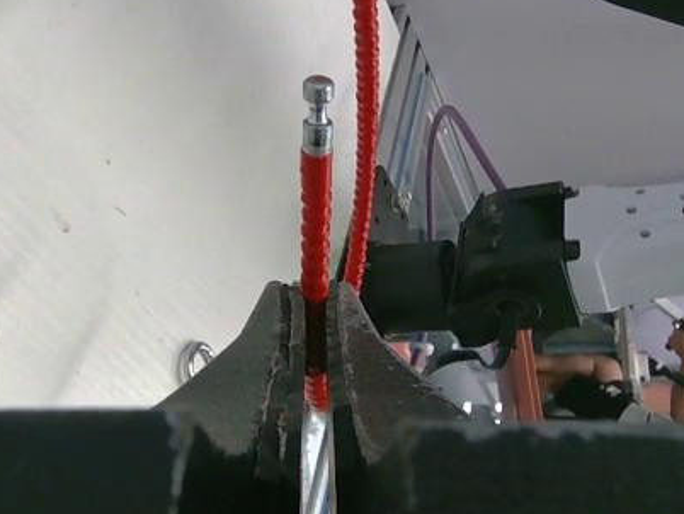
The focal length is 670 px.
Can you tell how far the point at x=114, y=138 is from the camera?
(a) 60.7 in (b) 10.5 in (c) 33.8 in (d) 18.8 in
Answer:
b
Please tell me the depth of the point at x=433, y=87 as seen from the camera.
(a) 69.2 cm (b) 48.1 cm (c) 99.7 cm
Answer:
a
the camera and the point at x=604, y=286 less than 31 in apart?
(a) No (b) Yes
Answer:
b
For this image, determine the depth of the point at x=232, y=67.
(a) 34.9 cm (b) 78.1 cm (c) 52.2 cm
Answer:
a
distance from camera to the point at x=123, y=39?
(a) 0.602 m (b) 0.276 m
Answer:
b
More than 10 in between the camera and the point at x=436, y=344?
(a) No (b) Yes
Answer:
b
